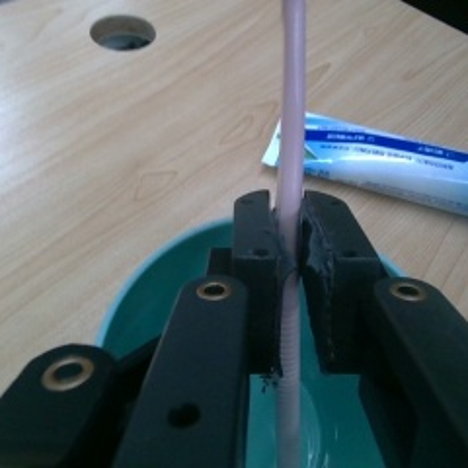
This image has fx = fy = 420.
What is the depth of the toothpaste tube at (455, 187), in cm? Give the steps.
Actual size ≈ 3.6 cm
Endpoints: (450, 212), (464, 153)
Size in the image = √((464 - 450)² + (212 - 153)²) = 61 px
Distance = focal length · actual size / size in the image = 420 · 3.6 / 61 = 24.8 cm
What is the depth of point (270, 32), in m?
0.356
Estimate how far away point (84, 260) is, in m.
0.216
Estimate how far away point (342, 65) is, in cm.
34.5
